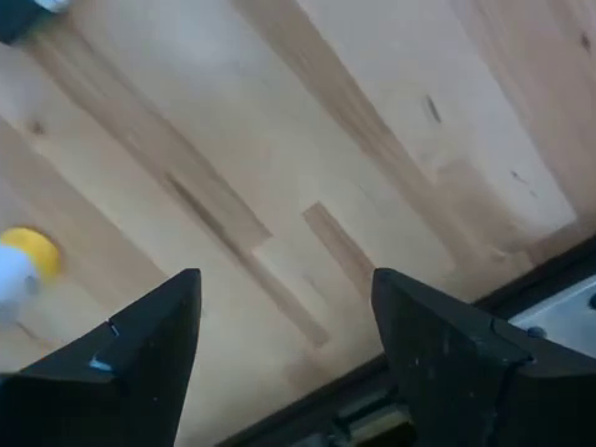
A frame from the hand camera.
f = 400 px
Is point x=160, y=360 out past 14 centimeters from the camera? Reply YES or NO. NO
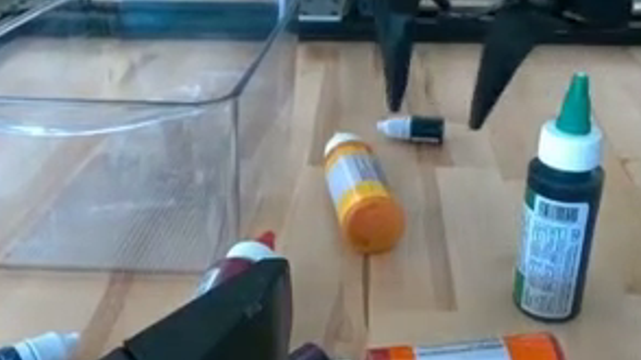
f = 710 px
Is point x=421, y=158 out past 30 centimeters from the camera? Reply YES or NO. YES
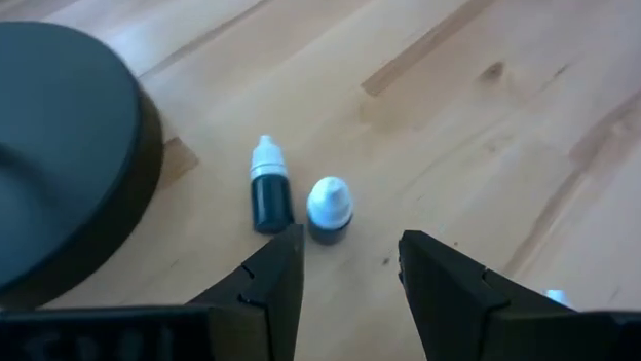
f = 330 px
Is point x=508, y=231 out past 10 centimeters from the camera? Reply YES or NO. YES
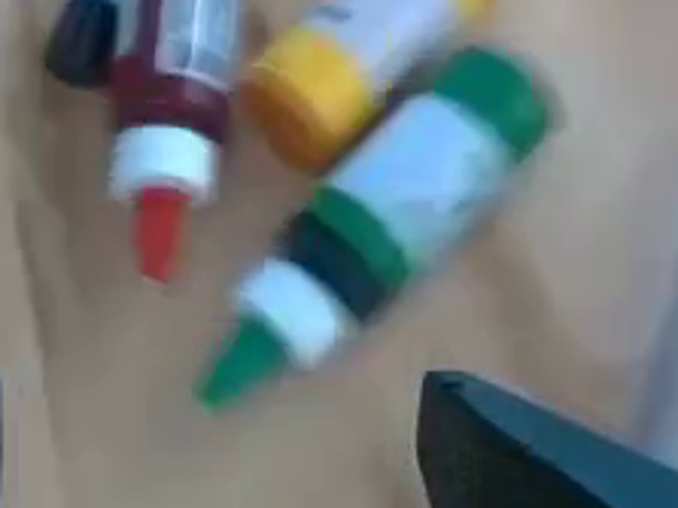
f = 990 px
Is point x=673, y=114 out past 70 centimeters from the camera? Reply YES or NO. NO
